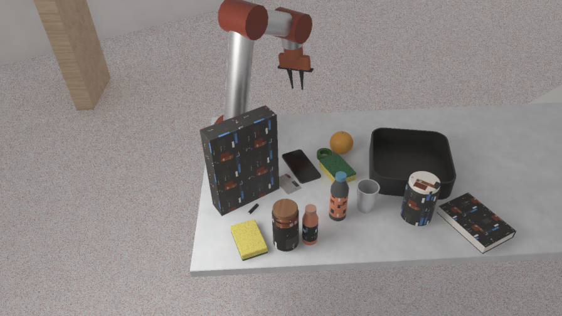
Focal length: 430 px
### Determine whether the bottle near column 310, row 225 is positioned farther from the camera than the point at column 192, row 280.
No.

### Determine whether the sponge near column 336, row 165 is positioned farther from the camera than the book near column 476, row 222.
Yes.

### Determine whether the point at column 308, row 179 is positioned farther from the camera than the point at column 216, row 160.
Yes.

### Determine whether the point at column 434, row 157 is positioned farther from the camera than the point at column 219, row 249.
Yes.

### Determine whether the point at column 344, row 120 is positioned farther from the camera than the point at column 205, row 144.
Yes.

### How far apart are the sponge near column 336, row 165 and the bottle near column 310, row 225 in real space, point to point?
Roughly 0.32m in a straight line.

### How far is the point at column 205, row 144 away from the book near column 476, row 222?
Best guess: 0.79m.

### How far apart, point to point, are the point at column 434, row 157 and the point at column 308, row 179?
Around 0.45m, point to point.

